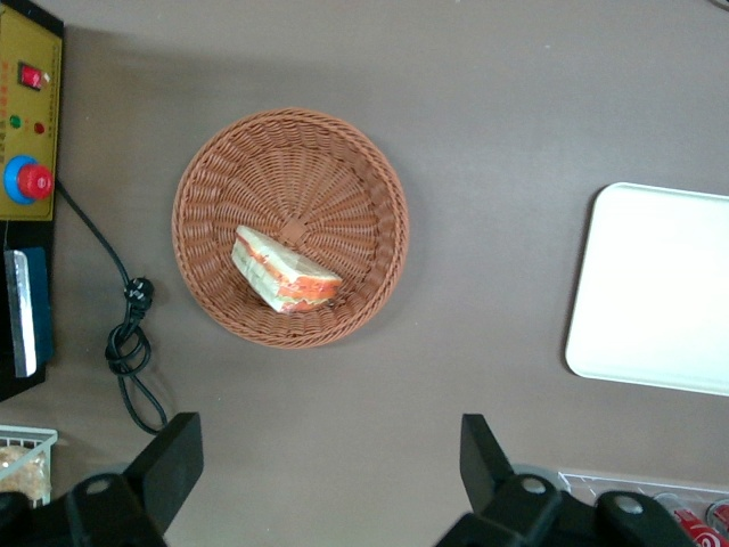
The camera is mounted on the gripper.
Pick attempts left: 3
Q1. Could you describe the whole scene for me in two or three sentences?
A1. A grey surface is seen from above, with a sandwich in a round woven basket near the middle and a white tray on the right. On the left are a yellow control panel with a red button, a coiled black cable and part of a small white basket. Black gripper parts reach in from the bottom, with red cans partly visible in the lower right corner.

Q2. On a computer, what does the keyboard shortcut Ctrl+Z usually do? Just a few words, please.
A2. Undoes the last action

Q3. How far from the camera would you say the basket @ (341, 171) is?
A3. It's roughly 56.8 cm from the lens.

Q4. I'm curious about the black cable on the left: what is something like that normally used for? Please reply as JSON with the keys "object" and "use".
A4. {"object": "black cable with a plug", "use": "connecting an electrical device to a power outlet"}

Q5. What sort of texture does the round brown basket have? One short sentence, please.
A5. It has a woven wicker texture.

Q6. Is the sandwich @ (285, 270) or the spot at pixel (489, 210) the nearer one?
A6. Pretty sure it's the sandwich @ (285, 270).

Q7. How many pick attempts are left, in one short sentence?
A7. There are 3 pick attempts left.

